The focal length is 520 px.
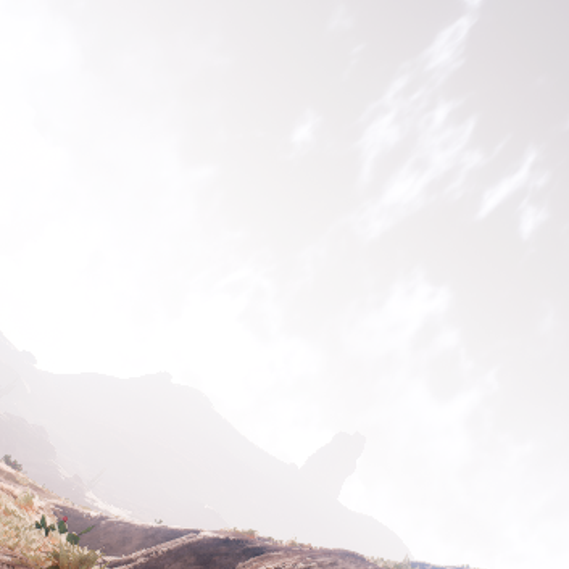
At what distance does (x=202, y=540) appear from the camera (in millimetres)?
11356

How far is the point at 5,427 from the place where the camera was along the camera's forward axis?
7348cm

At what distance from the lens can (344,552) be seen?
8.79m

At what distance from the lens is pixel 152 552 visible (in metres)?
11.3

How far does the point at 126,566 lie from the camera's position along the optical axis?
10478 millimetres

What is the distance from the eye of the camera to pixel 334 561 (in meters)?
7.34

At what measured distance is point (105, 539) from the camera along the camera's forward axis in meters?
18.5

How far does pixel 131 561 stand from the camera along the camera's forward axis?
10.9 m

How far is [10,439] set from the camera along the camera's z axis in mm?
72308
